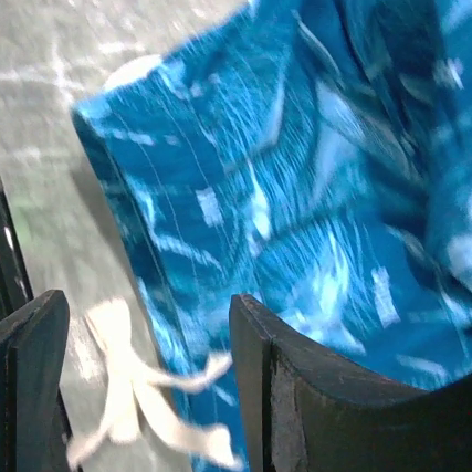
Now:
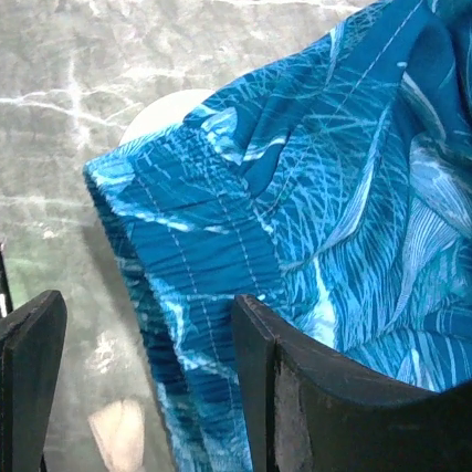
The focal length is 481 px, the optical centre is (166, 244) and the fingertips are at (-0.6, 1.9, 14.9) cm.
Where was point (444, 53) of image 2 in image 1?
[329, 9]
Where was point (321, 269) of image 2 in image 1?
[253, 169]
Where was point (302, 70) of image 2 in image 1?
[230, 29]
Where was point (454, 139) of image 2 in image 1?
[347, 77]
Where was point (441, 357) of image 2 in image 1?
[349, 235]
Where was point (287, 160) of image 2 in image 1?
[223, 92]
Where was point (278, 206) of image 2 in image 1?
[217, 124]
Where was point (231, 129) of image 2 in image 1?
[181, 75]
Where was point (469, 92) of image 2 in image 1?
[352, 40]
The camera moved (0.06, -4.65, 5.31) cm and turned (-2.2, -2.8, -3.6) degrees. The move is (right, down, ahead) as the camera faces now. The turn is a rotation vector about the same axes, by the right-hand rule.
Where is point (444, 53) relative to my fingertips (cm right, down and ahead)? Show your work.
Match in image 1: (329, 9)
Lens distortion: small
Without the rotation = (329, 9) rotated by (2.2, 2.8, 3.6) degrees = (375, -7)
Disparity in x = 375 − 444 = -69 px
Pixels from centre = 375 − 166 = 209 px
Depth = (focal length × move right − pixels from centre × move ahead) ÷ disparity = (481 × 0.06 − 209 × 5.31) ÷ (-69) = (28.86 − 1109.79) ÷ (-69) = -1080.93 ÷ (-69) = 15.7 cm
Right of the camera = (x − centre x) × depth ÷ focal length = (444 − 166) × 15.7 ÷ 481 = 9.1 cm
Down from the camera = (y − centre y) × depth ÷ focal length = (53 − 244) × 15.7 ÷ 481 = -6.2 cm
From the fingertips = (right, down, depth) − fingertips = (9.1, -6.2, 15.7) − (-0.6, 1.9, 14.9) = (9.7, -8.1, 0.8) cm
Between the fingers? no
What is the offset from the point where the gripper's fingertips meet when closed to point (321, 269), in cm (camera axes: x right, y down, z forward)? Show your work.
Match in image 1: (253, 169)
Lens distortion: small
Without the rotation = (253, 169) rotated by (2.2, 2.8, 3.6) degrees = (283, 156)
Disparity in y = 156 − 269 = -113 px
Pixels from centre = 156 − 244 = -88 px
Depth = (focal length × move down − pixels from centre × move ahead) ÷ disparity = (481 × (-4.65) − (-88) × 5.31) ÷ (-113) = (-2236.65 − (-467.28)) ÷ (-113) = -1769.37 ÷ (-113) = 15.7 cm
Right of the camera = (x − centre x) × depth ÷ focal length = (321 − 166) × 15.7 ÷ 481 = 5.1 cm
Down from the camera = (y − centre y) × depth ÷ focal length = (269 − 244) × 15.7 ÷ 481 = 0.8 cm
From the fingertips = (right, down, depth) − fingertips = (5.1, 0.8, 15.7) − (-0.6, 1.9, 14.9) = (5.7, -1.1, 0.8) cm
Between the fingers? no
